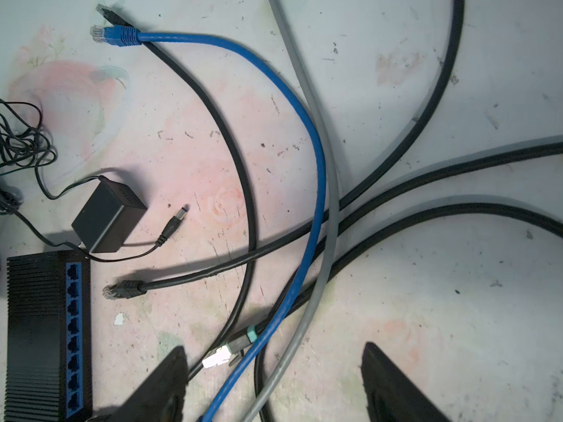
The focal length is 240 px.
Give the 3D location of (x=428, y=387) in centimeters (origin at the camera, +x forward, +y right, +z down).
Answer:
(14.6, 9.1, 10.3)

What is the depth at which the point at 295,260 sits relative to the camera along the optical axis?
6.87 inches

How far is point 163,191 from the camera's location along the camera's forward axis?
0.21 m

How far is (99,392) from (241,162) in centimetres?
23.2

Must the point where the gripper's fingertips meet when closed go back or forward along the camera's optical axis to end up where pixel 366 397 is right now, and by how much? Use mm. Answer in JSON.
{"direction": "back", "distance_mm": 26}

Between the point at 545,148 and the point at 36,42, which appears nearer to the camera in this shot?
the point at 545,148

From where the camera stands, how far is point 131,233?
21.1cm

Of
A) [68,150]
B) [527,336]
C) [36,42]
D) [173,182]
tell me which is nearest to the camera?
[527,336]

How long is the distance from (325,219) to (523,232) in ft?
0.37

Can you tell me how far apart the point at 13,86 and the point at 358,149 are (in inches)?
15.73

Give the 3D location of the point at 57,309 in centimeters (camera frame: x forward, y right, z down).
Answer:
(18.9, -18.9, 7.8)

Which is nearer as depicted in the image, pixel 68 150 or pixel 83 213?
pixel 83 213

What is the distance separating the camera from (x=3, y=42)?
288mm

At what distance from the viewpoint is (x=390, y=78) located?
6.84 inches

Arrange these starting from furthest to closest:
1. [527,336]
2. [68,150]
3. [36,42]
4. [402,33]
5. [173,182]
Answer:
[36,42] > [68,150] > [173,182] > [402,33] > [527,336]

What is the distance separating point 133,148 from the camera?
22.2 centimetres

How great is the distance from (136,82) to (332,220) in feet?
0.74

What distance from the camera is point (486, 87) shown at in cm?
15.9

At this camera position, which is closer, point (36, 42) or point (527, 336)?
point (527, 336)

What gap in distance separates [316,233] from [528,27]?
0.18 meters

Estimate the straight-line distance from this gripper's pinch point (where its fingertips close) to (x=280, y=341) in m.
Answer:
0.09

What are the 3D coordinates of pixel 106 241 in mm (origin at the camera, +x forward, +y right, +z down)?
(193, -148, 25)

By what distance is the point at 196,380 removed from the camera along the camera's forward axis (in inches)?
7.15

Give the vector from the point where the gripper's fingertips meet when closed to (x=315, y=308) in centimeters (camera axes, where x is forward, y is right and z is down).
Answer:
(6.0, 2.7, 0.5)

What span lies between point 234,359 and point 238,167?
0.458 ft

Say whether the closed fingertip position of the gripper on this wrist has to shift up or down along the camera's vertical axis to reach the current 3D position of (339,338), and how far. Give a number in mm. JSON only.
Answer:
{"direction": "down", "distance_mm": 28}

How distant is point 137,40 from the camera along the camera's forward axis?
21.8 centimetres
